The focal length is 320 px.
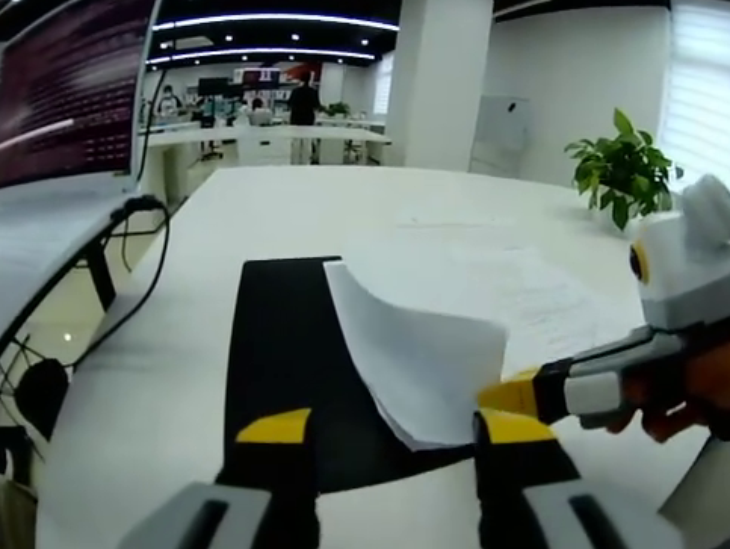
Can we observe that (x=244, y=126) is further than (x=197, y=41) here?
No

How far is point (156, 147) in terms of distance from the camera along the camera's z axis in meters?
2.025

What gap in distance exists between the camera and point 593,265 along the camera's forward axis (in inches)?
19.69

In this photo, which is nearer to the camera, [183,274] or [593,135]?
[183,274]

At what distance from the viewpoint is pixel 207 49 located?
4.799 metres

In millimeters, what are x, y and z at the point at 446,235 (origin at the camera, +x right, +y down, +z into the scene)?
(146, -71, 554)

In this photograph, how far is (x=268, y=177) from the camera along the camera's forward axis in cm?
86.6

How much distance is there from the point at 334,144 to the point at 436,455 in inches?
202.07

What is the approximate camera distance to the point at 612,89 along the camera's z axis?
1.789m

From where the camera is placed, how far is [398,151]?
9.428 ft

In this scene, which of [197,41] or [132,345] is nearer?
[132,345]

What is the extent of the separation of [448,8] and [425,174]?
2.388 metres

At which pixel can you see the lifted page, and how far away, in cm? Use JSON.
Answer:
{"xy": [417, 357], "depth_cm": 27.4}

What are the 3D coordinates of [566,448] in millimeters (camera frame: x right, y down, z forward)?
(153, 140, 185)

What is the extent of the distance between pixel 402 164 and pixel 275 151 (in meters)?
1.223

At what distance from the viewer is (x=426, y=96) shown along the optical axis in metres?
2.521

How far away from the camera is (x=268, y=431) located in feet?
0.294

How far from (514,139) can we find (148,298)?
353.2 centimetres
